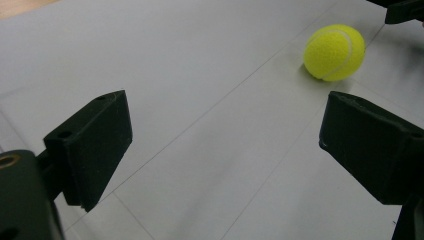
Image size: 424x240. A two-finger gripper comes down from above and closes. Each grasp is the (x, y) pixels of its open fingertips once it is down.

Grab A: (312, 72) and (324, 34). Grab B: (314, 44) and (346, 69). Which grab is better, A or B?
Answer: A

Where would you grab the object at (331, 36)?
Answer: [[299, 41], [365, 71]]

